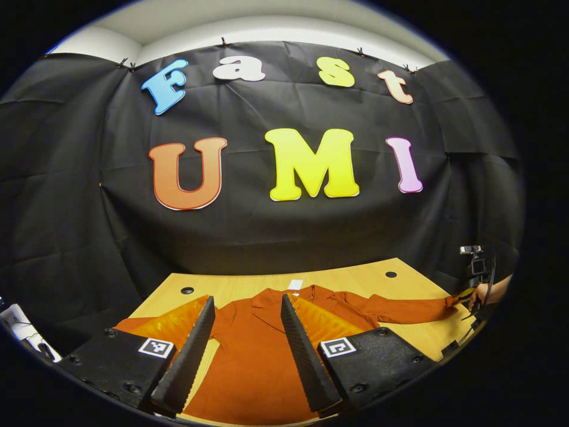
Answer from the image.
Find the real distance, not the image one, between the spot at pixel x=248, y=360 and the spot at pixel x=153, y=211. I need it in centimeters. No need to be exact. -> 67 centimeters.
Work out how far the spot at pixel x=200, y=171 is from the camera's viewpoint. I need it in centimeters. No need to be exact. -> 63 centimeters.
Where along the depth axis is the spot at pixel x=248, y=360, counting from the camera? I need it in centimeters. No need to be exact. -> 29 centimeters.
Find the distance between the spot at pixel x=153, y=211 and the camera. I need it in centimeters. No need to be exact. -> 62 centimeters.
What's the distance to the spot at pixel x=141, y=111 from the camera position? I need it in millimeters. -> 550 millimeters.
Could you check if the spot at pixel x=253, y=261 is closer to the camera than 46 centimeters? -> No.
